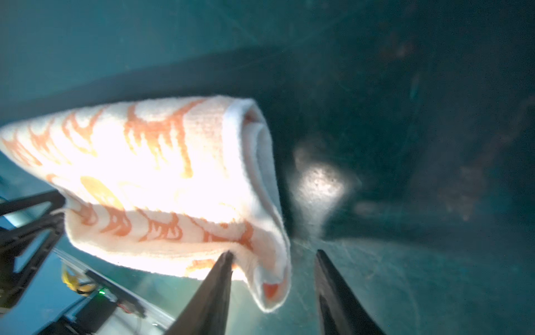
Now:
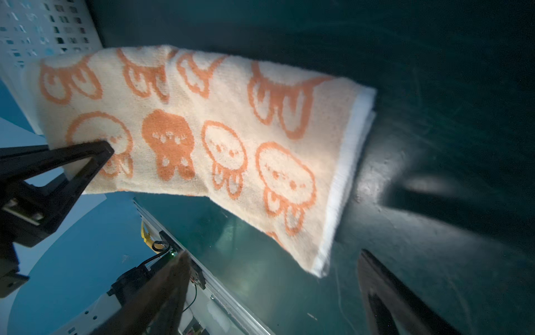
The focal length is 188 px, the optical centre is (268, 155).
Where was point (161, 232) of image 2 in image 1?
[87, 271]
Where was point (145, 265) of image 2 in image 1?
[67, 314]
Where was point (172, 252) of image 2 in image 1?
[101, 290]
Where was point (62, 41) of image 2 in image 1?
out of view
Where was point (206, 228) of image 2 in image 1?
hidden
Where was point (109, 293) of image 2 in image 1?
out of view
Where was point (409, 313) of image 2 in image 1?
on the gripper
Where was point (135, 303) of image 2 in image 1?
on the gripper
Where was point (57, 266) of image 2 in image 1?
out of view
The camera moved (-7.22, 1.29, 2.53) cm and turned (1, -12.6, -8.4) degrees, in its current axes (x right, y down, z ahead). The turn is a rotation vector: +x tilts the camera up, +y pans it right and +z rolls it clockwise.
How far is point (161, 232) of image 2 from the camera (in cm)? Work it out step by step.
In image 1: (87, 271)
Lens distortion: small, but non-square pixels can throw off triangulation
Estimated depth ~ 52.3 cm
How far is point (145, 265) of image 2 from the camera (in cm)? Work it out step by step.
In image 1: (67, 314)
Lens distortion: small, but non-square pixels can throw off triangulation
Estimated depth ~ 45.0 cm
